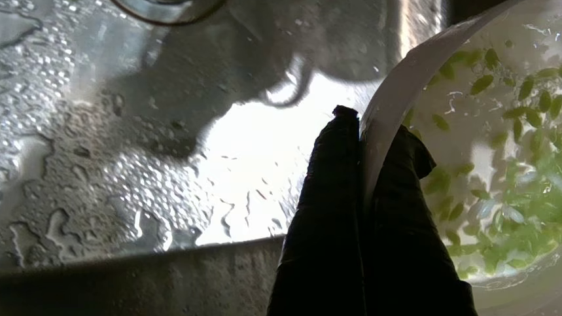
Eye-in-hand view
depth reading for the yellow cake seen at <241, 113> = Not in the image.
point <480, 215> z-depth = 166 mm.
bowl (x, y) = <537, 182>
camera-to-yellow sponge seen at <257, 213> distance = Yellow sponge not visible.
